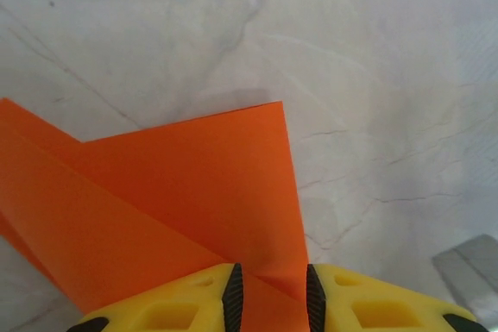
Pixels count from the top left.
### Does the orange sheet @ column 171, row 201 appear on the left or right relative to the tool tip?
left

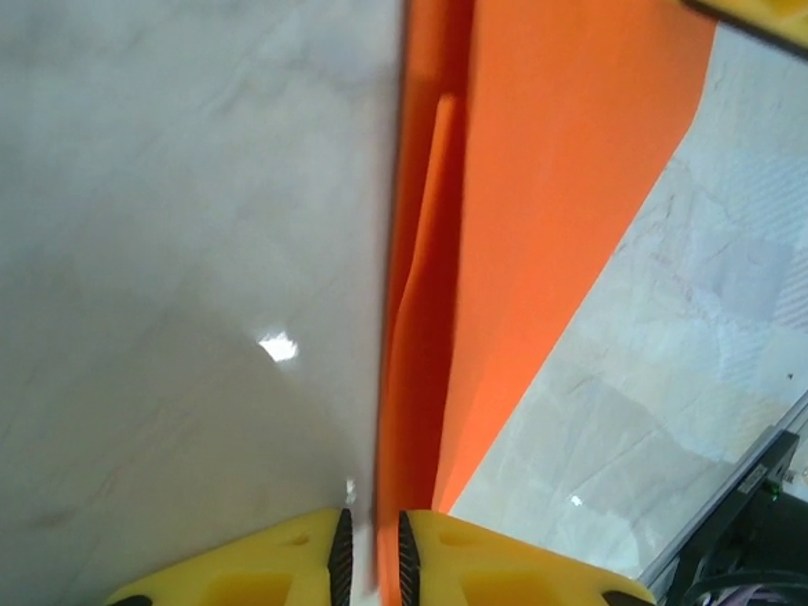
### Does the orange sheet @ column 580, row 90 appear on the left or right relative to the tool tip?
right

